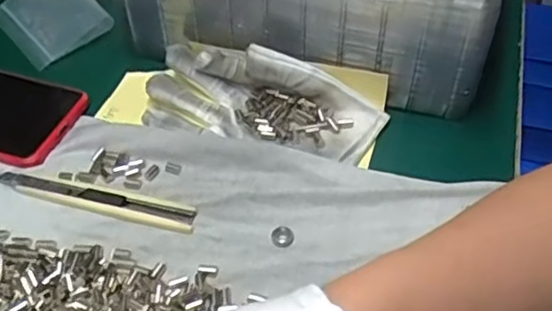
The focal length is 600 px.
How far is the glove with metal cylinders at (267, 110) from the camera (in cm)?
43.4
